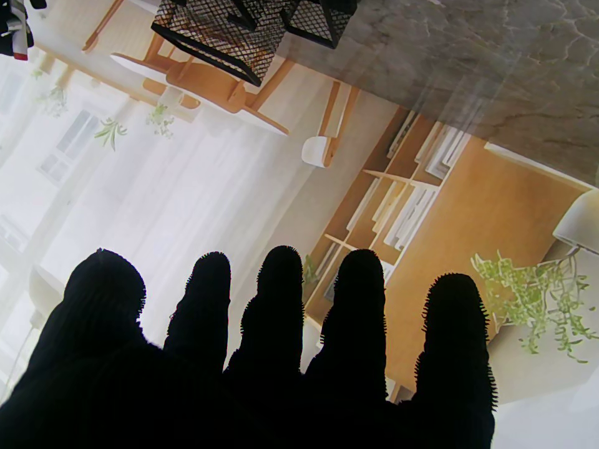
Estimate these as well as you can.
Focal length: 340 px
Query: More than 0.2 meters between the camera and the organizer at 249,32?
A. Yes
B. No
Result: A
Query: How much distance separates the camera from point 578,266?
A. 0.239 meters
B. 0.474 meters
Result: B
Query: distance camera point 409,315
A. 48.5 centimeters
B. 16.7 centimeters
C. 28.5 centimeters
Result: A
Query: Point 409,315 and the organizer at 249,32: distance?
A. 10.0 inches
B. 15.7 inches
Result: B
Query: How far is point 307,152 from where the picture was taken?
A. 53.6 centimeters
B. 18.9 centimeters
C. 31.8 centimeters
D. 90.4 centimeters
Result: A
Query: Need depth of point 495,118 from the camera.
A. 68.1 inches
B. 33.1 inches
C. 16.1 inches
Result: C
